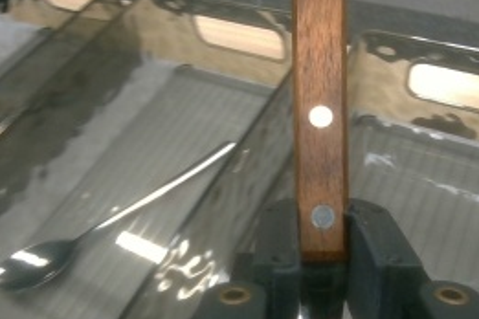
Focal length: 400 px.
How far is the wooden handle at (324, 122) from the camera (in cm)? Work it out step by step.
Physical size ≈ 1.2 cm
Edges: (294, 123), (345, 122)
Size in pixels = √((345 − 294)² + (123 − 122)²) = 51 px
Depth = focal length × physical size / size in pixels = 400 × 1.2 / 51 = 9.4 cm
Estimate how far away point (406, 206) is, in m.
0.277
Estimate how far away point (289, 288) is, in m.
0.072
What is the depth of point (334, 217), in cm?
8.8
